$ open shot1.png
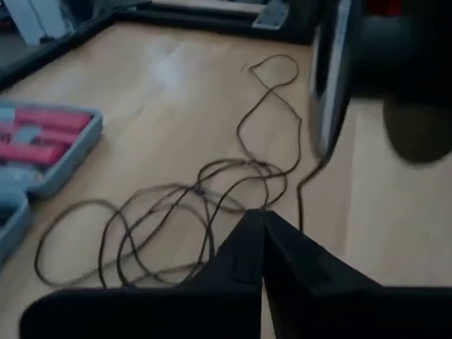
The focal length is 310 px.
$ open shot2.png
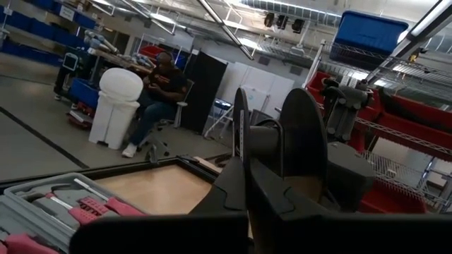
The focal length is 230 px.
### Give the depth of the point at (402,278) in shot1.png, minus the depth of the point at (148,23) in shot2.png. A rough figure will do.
-4.95 metres

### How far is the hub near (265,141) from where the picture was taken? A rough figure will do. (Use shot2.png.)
~0.14 metres

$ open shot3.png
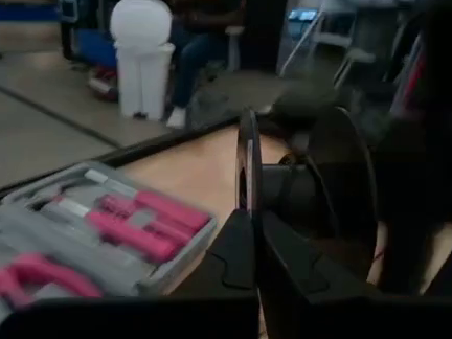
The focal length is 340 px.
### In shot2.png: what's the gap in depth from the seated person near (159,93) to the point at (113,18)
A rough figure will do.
~2.24 metres

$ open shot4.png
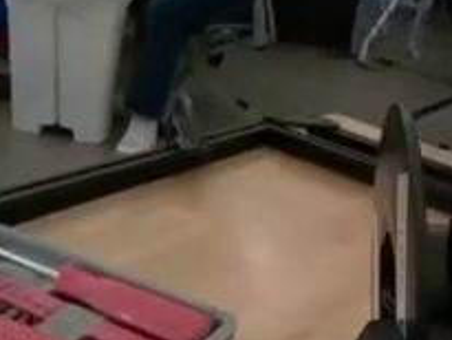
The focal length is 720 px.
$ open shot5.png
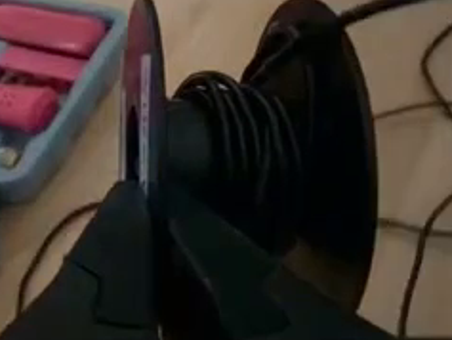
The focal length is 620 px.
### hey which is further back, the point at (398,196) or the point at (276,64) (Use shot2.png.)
the point at (276,64)

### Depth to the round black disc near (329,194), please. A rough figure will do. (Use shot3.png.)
~0.13 metres

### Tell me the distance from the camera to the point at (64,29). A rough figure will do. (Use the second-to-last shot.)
~2.75 metres

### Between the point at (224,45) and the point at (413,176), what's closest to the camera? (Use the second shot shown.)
the point at (413,176)

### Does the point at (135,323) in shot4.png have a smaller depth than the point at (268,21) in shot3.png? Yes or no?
yes

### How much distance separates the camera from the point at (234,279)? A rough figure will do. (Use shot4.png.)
~0.47 metres

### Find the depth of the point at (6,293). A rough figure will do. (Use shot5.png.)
~0.24 metres

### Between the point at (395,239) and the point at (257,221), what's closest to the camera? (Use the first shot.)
the point at (257,221)

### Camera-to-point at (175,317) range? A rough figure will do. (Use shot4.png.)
~0.37 metres

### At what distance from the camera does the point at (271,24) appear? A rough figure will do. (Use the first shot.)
~0.54 metres

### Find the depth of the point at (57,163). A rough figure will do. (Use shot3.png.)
~2.09 metres

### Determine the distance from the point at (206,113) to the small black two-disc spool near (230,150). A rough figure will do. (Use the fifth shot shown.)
~0.01 metres

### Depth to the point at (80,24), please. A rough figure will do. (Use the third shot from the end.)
~3.64 metres

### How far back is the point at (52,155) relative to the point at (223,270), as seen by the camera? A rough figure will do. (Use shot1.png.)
~0.24 metres

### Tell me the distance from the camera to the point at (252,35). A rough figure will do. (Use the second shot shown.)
~4.84 metres

